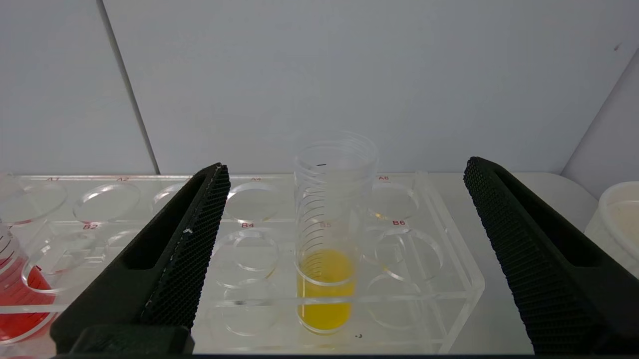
- Answer this for the image: the yellow tube at (327, 239) closer to the camera than the spot at pixel (297, 89)?
- Yes.
- Distance of the spot at pixel (388, 325) relative to the yellow tube at (327, 239)? Answer in a sentence.
- My estimate is 6.8cm.
- Guess how far the spot at pixel (77, 74) is from the lens. Tell me briefly.
- 24.0cm.
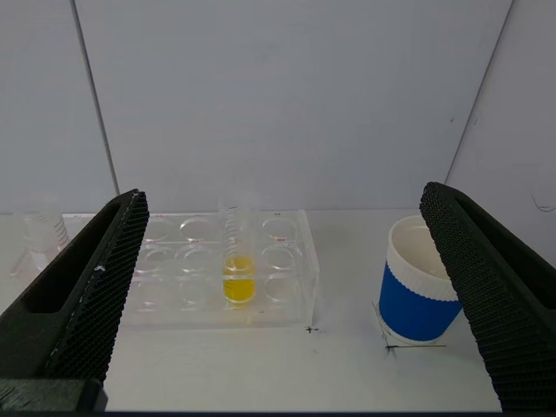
- Answer this for the image: the yellow tube at (239, 254) closer to the camera than the spot at pixel (364, 97)?
- Yes.
- Distance of the yellow tube at (239, 254) relative to the spot at pixel (364, 97)? Answer in a sentence.
- My estimate is 21.5cm.
- Guess how far the spot at pixel (136, 154) is from the lens. Tell me briefly.
- 41.1cm.
